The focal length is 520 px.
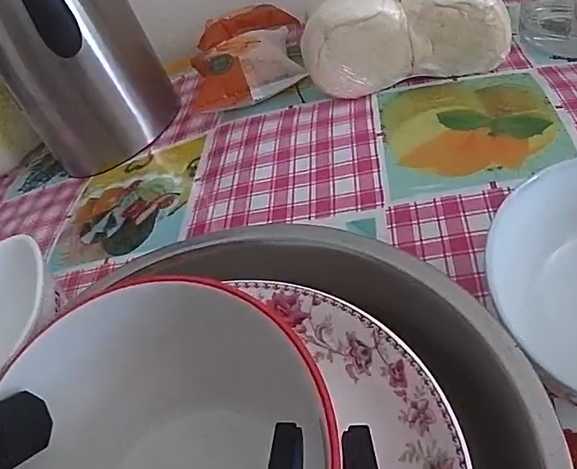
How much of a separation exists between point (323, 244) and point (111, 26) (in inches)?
11.58

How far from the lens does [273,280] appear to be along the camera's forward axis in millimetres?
186

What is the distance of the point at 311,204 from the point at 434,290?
0.488 ft

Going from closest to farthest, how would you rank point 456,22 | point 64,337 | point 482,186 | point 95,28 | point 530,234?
point 64,337 < point 530,234 < point 482,186 < point 456,22 < point 95,28

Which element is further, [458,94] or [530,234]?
[458,94]

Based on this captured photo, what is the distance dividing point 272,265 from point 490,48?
23.7 cm

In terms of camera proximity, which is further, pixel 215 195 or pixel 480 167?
pixel 215 195

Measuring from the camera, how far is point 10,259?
0.275 metres

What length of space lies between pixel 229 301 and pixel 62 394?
0.215 ft

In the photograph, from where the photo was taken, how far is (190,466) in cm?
14.5

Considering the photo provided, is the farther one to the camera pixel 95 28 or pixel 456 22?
pixel 95 28

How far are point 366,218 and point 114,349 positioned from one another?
0.553ft

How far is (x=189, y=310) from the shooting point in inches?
5.41

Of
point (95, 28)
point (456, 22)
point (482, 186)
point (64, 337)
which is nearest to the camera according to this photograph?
point (64, 337)

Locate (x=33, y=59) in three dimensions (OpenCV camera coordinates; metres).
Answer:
(-0.197, -0.142, 0.351)

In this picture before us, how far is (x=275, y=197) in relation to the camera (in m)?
0.311

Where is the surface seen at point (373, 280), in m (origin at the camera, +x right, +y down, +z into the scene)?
(0.028, 0.015, 0.171)

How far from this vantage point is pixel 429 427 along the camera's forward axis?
136 mm

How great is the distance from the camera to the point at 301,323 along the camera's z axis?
0.180 meters

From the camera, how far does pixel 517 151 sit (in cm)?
27.2

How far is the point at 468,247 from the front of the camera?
242mm

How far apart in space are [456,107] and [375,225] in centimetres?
10.8

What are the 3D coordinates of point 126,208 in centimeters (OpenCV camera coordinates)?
(-11.8, -2.1, 36.2)
